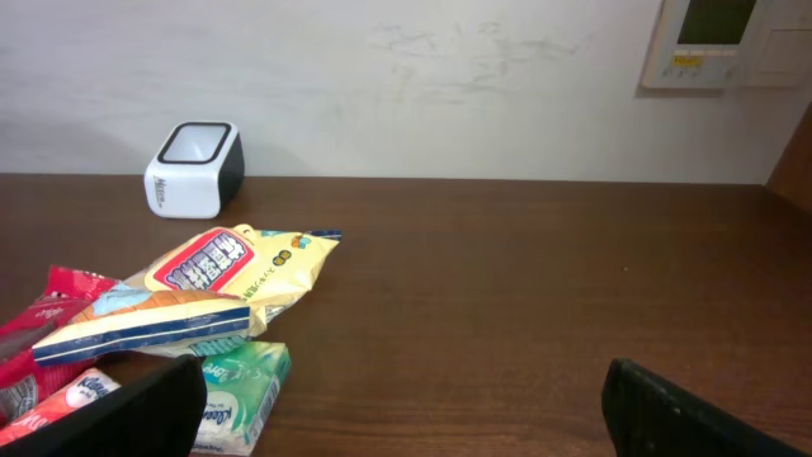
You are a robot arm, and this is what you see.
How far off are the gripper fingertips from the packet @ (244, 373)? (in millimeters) 212 millimetres
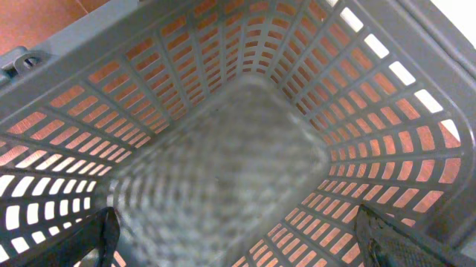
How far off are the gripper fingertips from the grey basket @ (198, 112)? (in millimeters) 332 millimetres
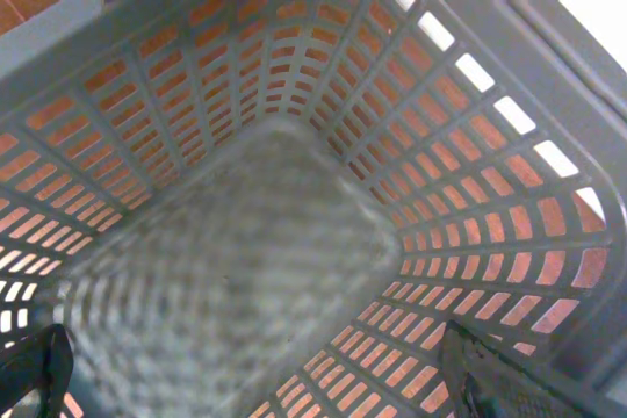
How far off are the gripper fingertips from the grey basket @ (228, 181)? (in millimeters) 332 millimetres
